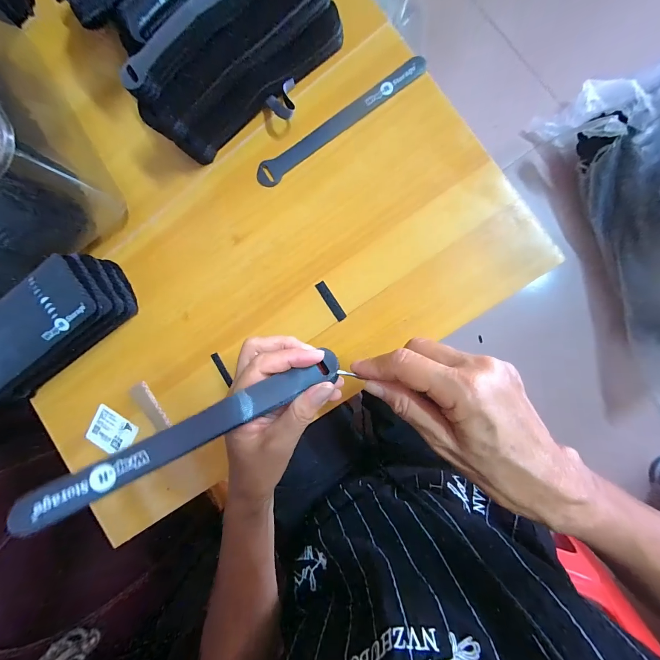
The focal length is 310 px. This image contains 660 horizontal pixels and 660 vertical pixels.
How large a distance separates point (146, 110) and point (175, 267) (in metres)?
0.152

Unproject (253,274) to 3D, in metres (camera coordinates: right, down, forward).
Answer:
(-0.086, -0.062, 0.347)

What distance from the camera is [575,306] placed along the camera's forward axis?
747mm

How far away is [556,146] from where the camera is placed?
0.692m

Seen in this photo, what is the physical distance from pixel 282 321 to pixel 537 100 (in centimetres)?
81.4

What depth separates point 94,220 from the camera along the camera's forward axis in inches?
14.26

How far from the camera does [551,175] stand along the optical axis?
718 millimetres

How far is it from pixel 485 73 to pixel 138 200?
837 millimetres

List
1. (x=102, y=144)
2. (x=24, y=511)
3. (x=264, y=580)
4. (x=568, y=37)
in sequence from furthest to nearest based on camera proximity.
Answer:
(x=568, y=37) > (x=102, y=144) > (x=264, y=580) > (x=24, y=511)

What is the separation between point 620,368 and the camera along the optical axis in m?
0.713

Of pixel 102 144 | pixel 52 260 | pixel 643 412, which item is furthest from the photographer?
pixel 643 412

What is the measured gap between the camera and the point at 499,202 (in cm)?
30.0

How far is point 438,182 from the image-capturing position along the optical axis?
1.016ft

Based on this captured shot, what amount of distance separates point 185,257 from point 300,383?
237 mm

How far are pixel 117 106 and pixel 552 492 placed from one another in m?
0.574

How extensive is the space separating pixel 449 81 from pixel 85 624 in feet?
4.026

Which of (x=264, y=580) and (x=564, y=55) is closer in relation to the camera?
(x=264, y=580)

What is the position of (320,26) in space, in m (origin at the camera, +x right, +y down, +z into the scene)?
(-0.009, -0.295, 0.299)

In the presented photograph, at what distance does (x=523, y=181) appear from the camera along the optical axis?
0.757m

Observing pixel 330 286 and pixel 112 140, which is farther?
pixel 112 140

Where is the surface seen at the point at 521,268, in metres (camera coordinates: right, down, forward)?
(0.187, -0.060, 0.300)

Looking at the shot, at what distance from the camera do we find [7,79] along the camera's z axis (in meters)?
0.379

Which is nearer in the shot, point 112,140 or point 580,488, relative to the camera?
point 580,488
